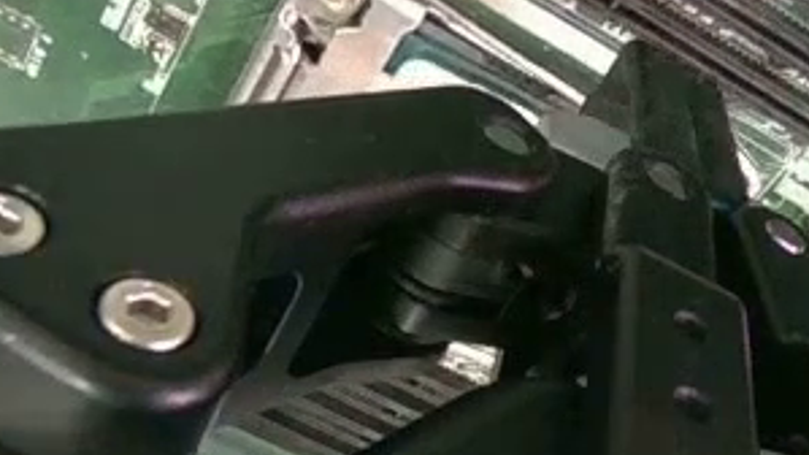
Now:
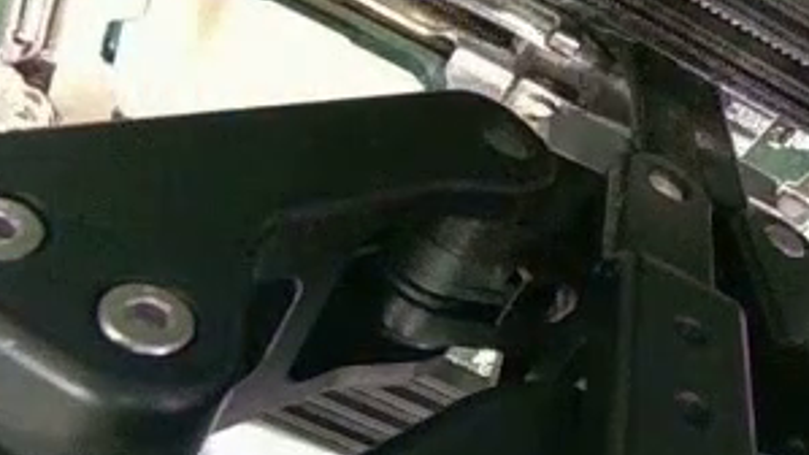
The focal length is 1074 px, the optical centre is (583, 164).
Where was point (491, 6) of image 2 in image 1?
hidden
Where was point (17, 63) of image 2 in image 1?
hidden
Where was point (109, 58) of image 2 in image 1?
hidden
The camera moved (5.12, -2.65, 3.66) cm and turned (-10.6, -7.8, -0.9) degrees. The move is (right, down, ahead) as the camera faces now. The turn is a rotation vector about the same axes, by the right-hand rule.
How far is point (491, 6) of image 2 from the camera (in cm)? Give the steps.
Same point in image 1: hidden, so can't triangulate
Depth ≈ 15.3 cm
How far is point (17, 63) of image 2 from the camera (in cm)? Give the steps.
Same point in image 1: hidden, so can't triangulate
Depth ≈ 16.7 cm
